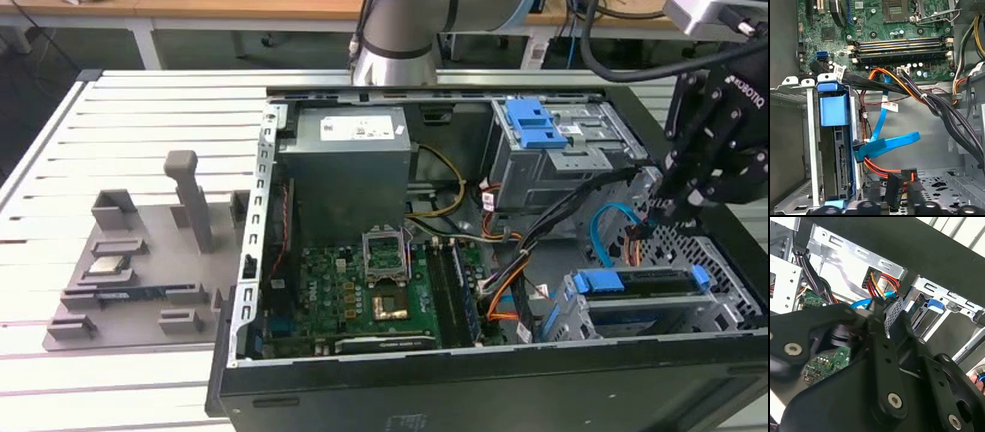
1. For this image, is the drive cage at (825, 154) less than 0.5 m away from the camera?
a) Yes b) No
a) Yes
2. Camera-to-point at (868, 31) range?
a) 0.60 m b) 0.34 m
b) 0.34 m
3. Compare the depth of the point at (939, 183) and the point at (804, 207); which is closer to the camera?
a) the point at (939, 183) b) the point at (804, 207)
b) the point at (804, 207)
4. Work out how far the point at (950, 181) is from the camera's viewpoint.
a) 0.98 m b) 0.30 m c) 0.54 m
b) 0.30 m
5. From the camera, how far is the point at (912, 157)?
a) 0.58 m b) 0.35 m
b) 0.35 m
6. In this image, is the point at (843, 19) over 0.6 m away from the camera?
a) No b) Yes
a) No
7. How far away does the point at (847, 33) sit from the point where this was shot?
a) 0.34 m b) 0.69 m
a) 0.34 m
